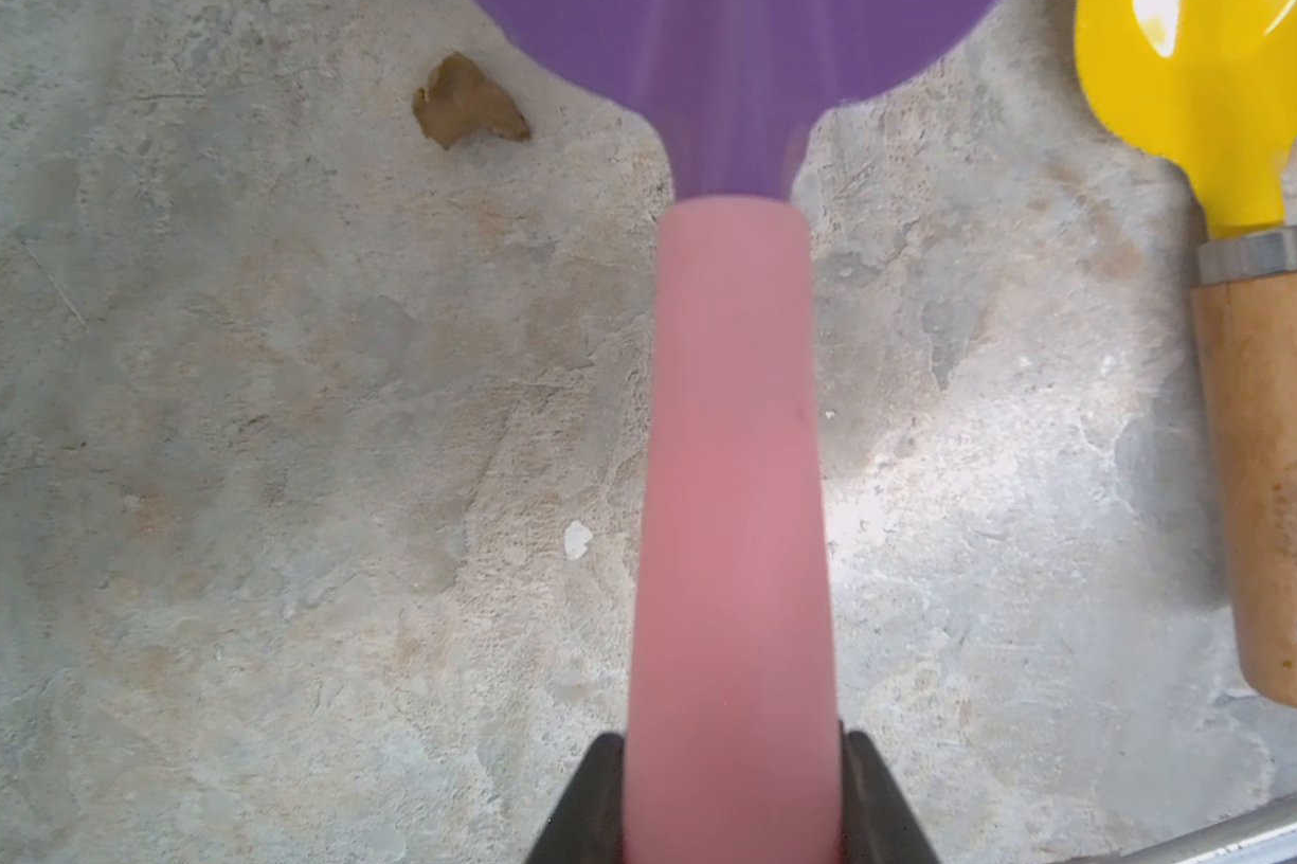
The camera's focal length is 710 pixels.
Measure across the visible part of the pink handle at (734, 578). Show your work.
True size ≈ 1.9 cm
Endpoints: (638, 578), (827, 578)
Size in the image = 827 − 638 = 189 px
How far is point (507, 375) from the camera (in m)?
0.16
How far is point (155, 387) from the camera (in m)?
0.17
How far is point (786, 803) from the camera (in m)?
0.06
